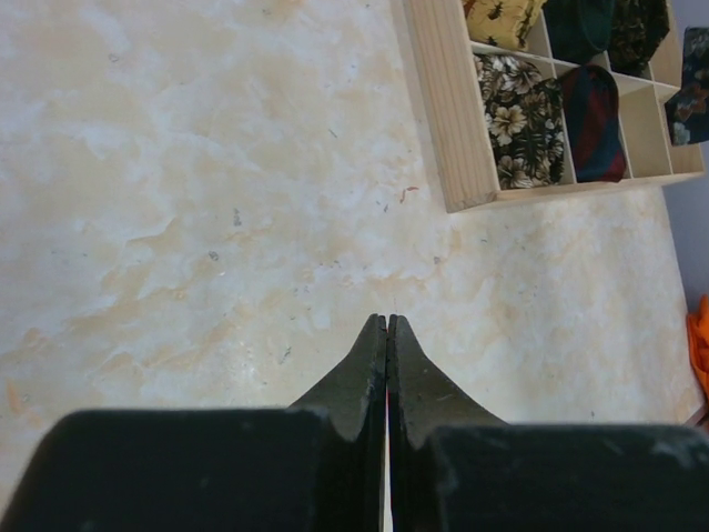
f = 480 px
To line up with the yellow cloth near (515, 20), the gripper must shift right.
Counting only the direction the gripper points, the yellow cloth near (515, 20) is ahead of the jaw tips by 29.1 cm.
